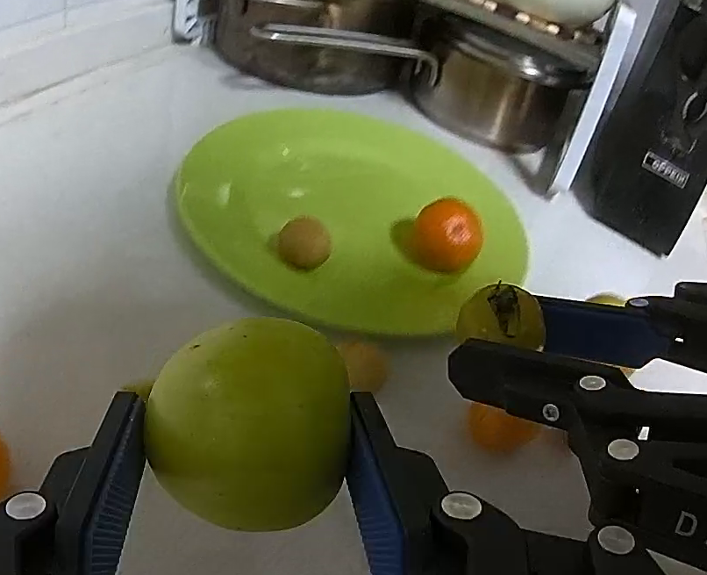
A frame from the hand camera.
[request] Judging from the image, how far is the black knife block @ (679, 127) from the small tan fruit @ (303, 241)?
[A] 150.5 cm
[B] 327.6 cm
[C] 31.8 cm
[D] 69.2 cm
[reply] C
[request] Judging from the image, how far is the large green apple @ (249, 421) from the green plate @ (249, 162)?
[A] 45.8 cm
[B] 27.4 cm
[reply] B
[request] Judging from the image, how far is point (539, 505) from point (664, 190)?
[A] 29.3 cm
[B] 44.4 cm
[reply] A
[request] Judging from the image, how far is point (96, 381) from point (189, 173)?
[A] 7.9 cm
[B] 14.4 cm
[C] 4.3 cm
[reply] B
[request] Judging from the image, how far is point (329, 199) from point (214, 392)?
[A] 25.7 cm
[B] 13.1 cm
[reply] A
[request] Is the black knife block @ (679, 127) less than 80 cm from the camera?
[A] No
[B] Yes
[reply] B
[request] Tell me how far into the scene the large green apple @ (249, 421) sits, measured from the camera.
[A] 14.4 cm
[B] 9.8 cm
[reply] B
[request] Compare the depth of the small tan fruit @ (303, 241) and the green plate @ (249, 162); which is closer to the camera?
[A] the green plate
[B] the small tan fruit
[reply] B
